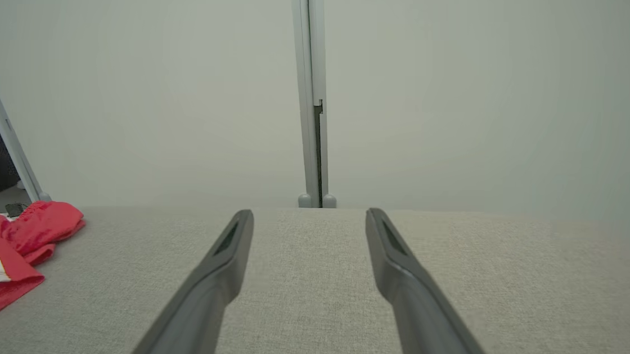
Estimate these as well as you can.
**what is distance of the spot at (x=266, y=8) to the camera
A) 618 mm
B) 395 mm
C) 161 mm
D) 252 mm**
A) 618 mm

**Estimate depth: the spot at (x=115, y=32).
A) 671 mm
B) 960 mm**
A) 671 mm

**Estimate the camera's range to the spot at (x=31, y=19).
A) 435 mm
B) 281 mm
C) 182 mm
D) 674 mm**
D) 674 mm

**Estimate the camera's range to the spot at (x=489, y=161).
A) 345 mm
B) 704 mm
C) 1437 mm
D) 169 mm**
B) 704 mm

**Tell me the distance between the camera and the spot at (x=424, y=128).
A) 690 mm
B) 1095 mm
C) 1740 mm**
A) 690 mm

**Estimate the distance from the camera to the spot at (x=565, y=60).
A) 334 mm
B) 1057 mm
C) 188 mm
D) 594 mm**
D) 594 mm

